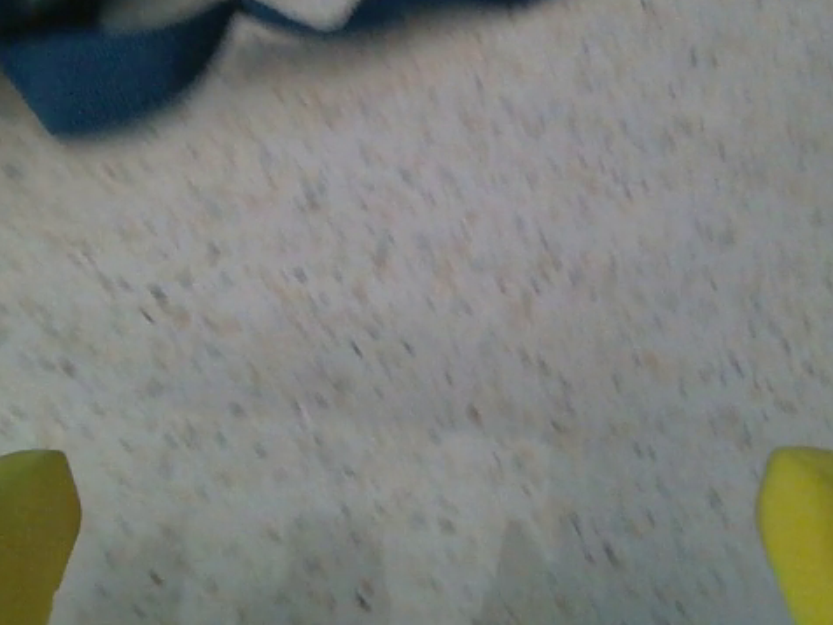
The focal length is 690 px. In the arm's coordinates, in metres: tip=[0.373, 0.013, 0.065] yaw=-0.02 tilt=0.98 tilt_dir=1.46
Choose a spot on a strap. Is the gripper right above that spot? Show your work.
Strap: at (104, 79)
Going straight down, the gripper lands at: (377, 530)
Offset right in the picture ≈ -0.070 m
Offset up in the picture ≈ 0.099 m
Picture right, in the arm's axes = (cos(yaw), sin(yaw)) = (cos(-0.02), sin(-0.02)) = (1.000, -0.020)
Picture up, in the arm's axes = (-sin(yaw), cos(yaw)) = (0.020, 1.000)
Move = offset right × picture right + offset up × picture up = -0.070 × (1.000, -0.020) + 0.099 × (0.020, 1.000) = (-0.068, 0.100) m
New position = tip + move = (0.373, 0.013) + (-0.068, 0.100) = (0.305, 0.113) m
Distance to move = √((-0.068)² + 0.100²) = 0.121 m
Lined up (within 0.02 m)? 0.121 ≥ 0.02, so no
